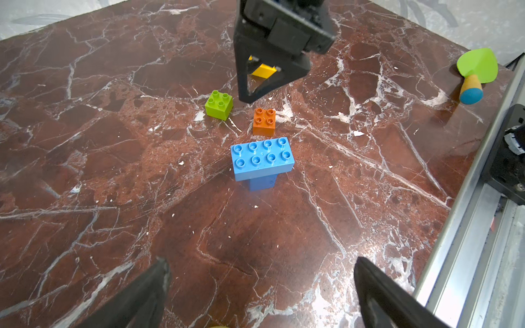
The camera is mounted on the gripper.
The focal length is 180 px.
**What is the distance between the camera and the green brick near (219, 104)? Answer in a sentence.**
The camera's distance to the green brick near (219, 104) comes out to 270mm.

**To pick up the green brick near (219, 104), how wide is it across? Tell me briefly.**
The breadth of the green brick near (219, 104) is about 36mm.

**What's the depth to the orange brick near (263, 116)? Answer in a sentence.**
The range from the camera to the orange brick near (263, 116) is 268mm.

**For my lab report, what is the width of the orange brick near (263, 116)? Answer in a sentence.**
A gripper closing on the orange brick near (263, 116) needs an opening of about 30mm.

